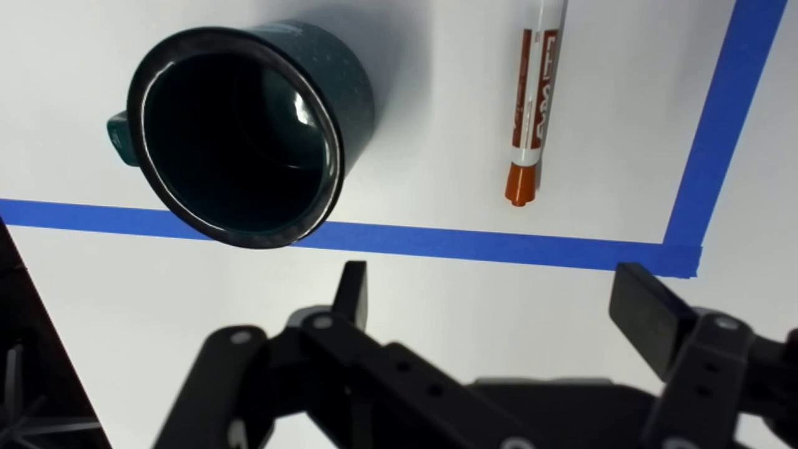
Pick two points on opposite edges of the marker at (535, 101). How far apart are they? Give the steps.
Physical size ≈ 1.9 cm
Edge pixels: (515, 99), (550, 104)
Size in pixels = √((550 − 515)² + (104 − 99)²) = 35 px
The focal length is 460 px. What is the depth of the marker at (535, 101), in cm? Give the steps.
Distance from the camera = focal length × physical size ÷ size in pixels = 460 × 1.9 ÷ 35 = 25.0 cm
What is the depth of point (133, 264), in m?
0.369
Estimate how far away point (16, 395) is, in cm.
155.0
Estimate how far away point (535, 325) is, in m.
0.343
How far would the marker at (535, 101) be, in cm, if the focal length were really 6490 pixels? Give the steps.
Distance from the camera = focal length × physical size ÷ size in pixels = 6490 × 1.9 ÷ 35 = 352.3 cm
